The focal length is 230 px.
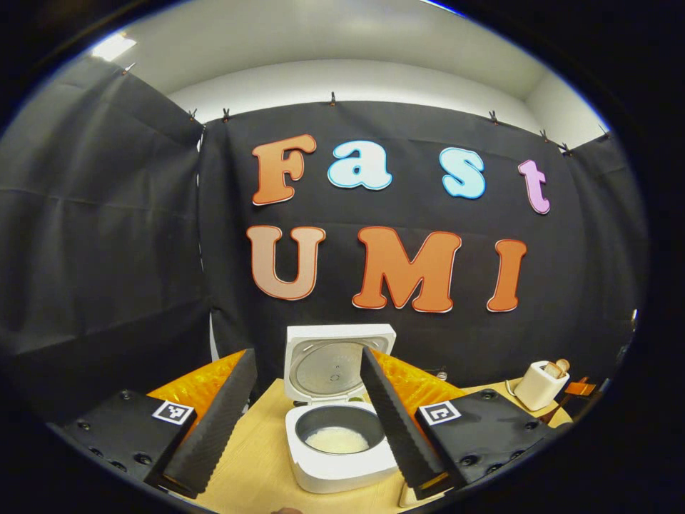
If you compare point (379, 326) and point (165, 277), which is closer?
point (379, 326)

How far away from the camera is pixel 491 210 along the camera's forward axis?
27.97 inches

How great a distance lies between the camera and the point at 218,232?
85.5cm

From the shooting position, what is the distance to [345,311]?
2.583 ft

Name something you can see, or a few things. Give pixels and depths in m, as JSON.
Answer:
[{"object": "open rice cooker", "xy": [340, 428], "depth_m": 0.418}]

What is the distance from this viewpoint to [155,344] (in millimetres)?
522

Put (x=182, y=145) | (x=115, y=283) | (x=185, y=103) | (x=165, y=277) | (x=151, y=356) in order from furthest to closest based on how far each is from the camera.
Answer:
1. (x=185, y=103)
2. (x=182, y=145)
3. (x=165, y=277)
4. (x=151, y=356)
5. (x=115, y=283)

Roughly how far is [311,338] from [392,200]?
0.581 meters

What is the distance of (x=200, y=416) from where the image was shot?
0.057m

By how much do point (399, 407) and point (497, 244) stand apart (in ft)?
2.788

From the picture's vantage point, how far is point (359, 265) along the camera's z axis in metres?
0.771

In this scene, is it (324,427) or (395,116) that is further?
(395,116)

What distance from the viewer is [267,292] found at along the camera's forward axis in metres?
0.838

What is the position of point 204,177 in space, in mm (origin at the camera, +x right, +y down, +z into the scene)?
(-608, -418, 835)

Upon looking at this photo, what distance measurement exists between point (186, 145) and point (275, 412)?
1.273m

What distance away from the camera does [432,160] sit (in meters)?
0.739

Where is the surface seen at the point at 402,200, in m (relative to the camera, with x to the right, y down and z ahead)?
(0.214, -0.217, 0.753)

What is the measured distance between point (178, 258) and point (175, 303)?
0.654 feet
